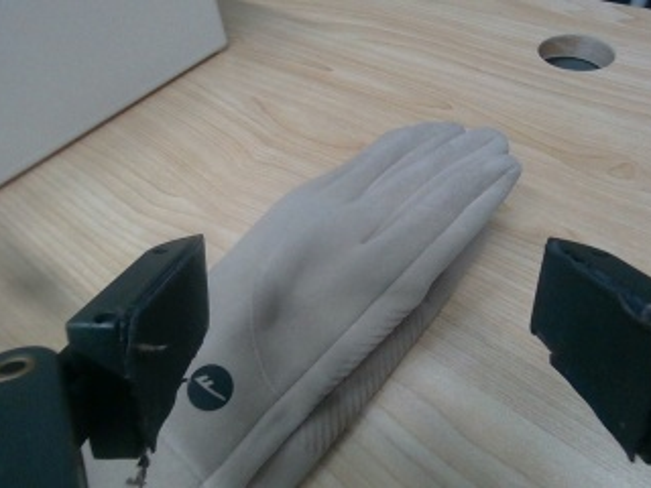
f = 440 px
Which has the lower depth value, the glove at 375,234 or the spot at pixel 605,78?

Closer: the glove at 375,234

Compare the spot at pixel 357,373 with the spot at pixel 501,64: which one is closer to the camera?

The nearer one is the spot at pixel 357,373.

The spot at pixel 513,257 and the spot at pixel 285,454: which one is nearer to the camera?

That would be the spot at pixel 285,454.

